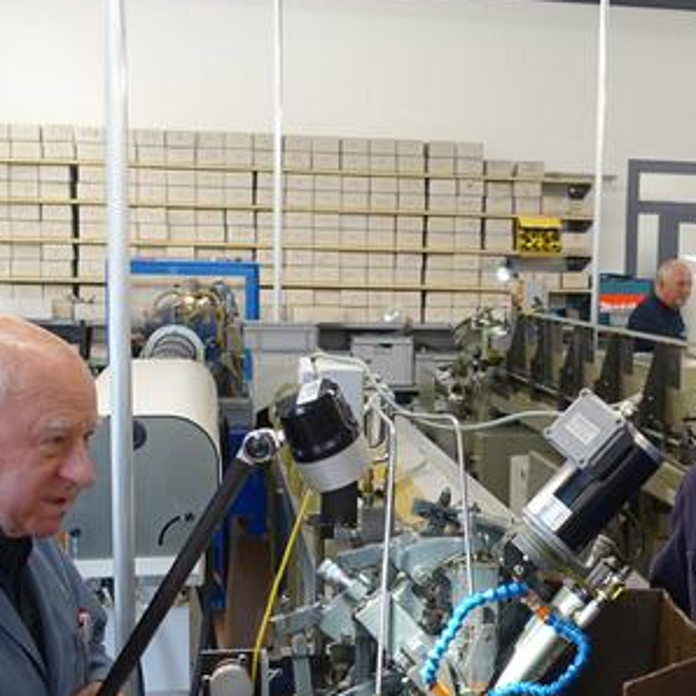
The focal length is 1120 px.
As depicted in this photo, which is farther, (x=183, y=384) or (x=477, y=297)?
(x=477, y=297)

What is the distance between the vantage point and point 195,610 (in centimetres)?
294

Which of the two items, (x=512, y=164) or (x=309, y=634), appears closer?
(x=309, y=634)

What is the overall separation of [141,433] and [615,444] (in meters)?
1.59

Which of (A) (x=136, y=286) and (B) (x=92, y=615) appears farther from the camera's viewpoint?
(A) (x=136, y=286)

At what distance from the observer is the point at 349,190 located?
7.54 meters

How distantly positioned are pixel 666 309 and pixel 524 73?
308 centimetres

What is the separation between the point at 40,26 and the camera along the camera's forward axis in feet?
26.4

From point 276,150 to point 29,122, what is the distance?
228 cm

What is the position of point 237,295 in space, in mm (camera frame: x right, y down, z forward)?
(-679, -313, 6975)

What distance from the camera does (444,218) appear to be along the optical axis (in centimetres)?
768

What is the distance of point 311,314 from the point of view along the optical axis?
752cm

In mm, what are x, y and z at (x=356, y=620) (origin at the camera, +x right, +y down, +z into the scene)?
(12, 395, 1597)

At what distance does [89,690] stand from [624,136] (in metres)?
7.81

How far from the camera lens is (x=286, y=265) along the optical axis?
7.51 meters

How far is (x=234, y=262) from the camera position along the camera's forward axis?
7.36 meters

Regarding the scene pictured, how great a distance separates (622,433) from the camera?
135 centimetres

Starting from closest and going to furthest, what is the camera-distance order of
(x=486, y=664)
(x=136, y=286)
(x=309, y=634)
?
(x=486, y=664), (x=309, y=634), (x=136, y=286)

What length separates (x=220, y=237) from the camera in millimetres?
7553

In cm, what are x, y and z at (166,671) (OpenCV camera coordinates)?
(-45, 80, 271)

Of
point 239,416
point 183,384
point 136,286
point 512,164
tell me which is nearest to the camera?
point 183,384

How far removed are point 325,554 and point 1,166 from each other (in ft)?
19.3

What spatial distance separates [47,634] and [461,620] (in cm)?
56
